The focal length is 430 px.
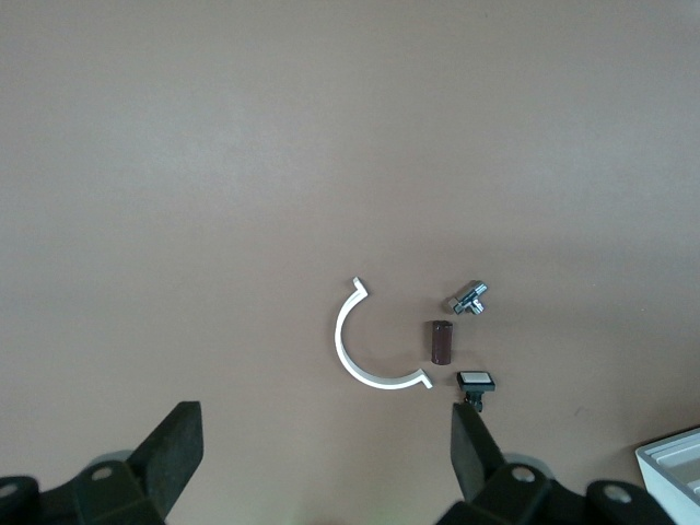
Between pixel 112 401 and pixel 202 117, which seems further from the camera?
pixel 112 401

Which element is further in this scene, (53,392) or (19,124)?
(53,392)

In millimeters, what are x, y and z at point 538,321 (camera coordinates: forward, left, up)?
(642, -281, -82)

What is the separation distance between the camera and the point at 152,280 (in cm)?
63.5

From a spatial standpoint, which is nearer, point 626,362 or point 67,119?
point 67,119

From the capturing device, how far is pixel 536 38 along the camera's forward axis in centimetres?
57.6

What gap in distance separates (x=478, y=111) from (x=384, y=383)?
42.1 centimetres

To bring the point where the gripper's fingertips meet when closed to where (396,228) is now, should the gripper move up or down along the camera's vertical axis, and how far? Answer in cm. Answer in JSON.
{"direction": "up", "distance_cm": 11.9}

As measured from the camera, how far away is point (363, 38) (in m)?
0.577

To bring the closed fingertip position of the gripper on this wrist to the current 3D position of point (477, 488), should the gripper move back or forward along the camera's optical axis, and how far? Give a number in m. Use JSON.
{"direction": "back", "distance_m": 0.044}

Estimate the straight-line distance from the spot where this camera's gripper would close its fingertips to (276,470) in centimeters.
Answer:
60.0

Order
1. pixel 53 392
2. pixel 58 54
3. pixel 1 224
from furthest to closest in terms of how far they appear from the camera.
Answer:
pixel 53 392 > pixel 1 224 > pixel 58 54

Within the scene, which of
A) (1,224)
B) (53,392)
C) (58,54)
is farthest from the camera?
(53,392)

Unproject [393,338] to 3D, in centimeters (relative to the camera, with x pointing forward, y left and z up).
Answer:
(64.8, -6.1, -10.9)

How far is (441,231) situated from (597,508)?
0.543 metres

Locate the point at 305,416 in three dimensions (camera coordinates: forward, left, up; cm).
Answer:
(67.1, 7.6, -23.6)

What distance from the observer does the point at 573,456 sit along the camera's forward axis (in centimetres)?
68.0

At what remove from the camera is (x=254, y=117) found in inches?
23.42

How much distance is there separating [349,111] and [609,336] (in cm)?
51.7

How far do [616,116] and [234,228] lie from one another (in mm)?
567

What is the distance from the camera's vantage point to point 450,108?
0.591m

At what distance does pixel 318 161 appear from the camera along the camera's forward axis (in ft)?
1.983

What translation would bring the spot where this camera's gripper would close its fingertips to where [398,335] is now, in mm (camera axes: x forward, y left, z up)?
(483, -79, -41)

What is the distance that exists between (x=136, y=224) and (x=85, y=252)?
0.089 meters

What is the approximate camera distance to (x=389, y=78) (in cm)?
58.5

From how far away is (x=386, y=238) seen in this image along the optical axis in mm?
623

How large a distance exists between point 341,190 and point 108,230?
1.147ft
